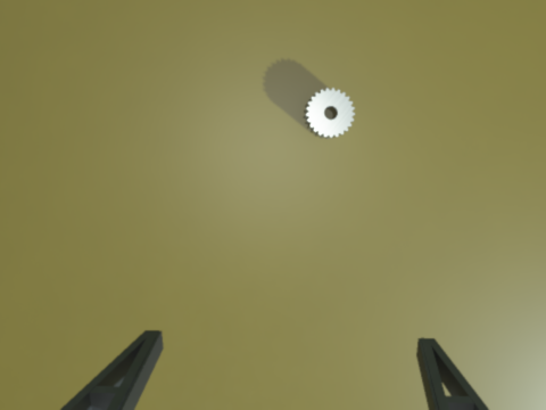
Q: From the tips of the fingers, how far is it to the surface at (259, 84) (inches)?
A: 7.2 inches
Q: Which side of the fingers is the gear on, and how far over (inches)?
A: right by 0.6 inches
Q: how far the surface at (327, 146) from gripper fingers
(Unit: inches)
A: 6.7 inches
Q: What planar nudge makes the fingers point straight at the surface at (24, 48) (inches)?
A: left by 5.9 inches and up by 2.8 inches
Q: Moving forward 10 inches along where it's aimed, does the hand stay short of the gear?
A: nope
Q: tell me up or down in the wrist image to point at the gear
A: up
